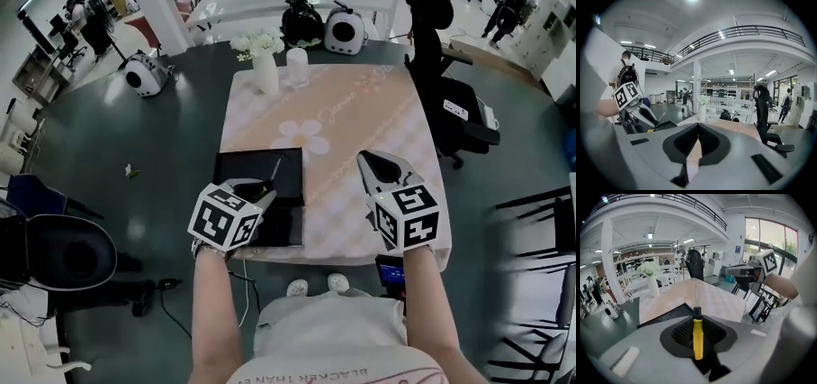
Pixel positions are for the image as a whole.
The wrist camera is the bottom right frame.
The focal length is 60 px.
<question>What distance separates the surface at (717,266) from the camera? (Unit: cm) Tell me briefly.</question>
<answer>The surface at (717,266) sits 400.8 cm from the camera.</answer>
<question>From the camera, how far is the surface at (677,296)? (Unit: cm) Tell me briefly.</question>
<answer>The distance from the camera to the surface at (677,296) is 43.4 cm.</answer>
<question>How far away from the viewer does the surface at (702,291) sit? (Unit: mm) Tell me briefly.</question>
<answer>Looking through the camera, the surface at (702,291) is about 522 mm away.</answer>
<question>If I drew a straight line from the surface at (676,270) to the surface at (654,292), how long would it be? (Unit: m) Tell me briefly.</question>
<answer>Going straight from the surface at (676,270) to the surface at (654,292) covers 4.926 m.</answer>
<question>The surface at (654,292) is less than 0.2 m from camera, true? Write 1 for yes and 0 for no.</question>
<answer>0</answer>
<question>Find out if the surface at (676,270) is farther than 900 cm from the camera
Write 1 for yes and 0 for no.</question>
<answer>0</answer>
